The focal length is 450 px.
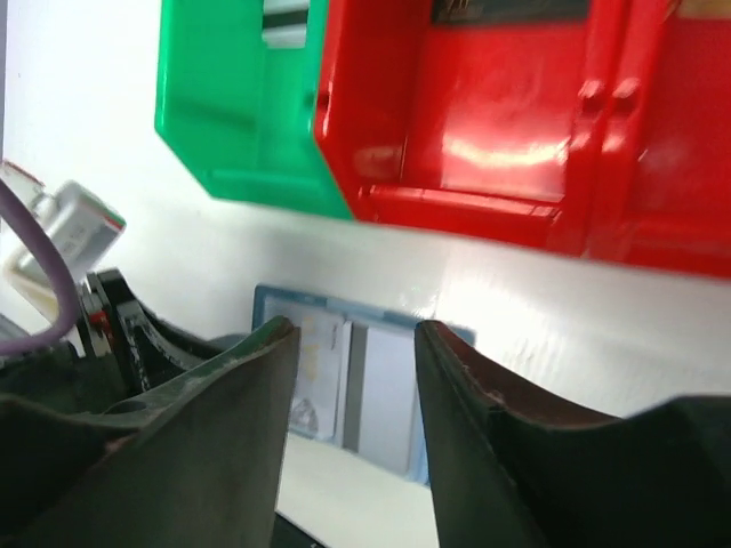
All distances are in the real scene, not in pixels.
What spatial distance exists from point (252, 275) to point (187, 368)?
108 mm

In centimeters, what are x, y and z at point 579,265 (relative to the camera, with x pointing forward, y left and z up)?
(22.6, -11.0, 0.3)

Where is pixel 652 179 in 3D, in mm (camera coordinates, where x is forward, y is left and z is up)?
(206, -134, 42)

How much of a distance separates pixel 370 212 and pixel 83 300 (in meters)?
0.157

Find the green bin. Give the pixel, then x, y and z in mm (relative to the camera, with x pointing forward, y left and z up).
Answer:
(216, 126), at (294, 96, 95)

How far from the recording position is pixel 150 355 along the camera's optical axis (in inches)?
9.21

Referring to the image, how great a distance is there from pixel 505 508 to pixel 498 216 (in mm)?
161

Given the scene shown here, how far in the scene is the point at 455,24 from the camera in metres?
0.245

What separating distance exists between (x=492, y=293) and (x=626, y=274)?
66mm

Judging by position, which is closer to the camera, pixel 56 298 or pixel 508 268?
pixel 56 298

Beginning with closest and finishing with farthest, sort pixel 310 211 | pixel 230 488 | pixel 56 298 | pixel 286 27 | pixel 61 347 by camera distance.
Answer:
pixel 230 488
pixel 56 298
pixel 61 347
pixel 310 211
pixel 286 27

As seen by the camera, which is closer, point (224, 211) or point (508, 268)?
point (508, 268)

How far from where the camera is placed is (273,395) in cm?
11.1

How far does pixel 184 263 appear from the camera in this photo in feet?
1.251

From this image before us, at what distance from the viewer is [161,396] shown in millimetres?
78

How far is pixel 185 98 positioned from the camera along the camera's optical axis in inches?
10.69

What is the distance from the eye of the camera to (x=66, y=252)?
0.645ft

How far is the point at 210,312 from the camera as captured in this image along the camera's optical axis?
36.9cm
